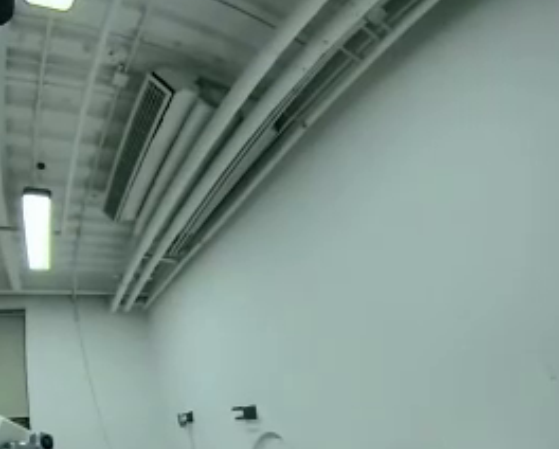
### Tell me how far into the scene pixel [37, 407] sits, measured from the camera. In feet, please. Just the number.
8

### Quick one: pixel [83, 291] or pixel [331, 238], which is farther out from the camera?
pixel [83, 291]

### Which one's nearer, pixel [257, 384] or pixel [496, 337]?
pixel [496, 337]

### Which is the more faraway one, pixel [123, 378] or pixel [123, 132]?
pixel [123, 378]

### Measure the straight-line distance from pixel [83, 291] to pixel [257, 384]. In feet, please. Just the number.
9

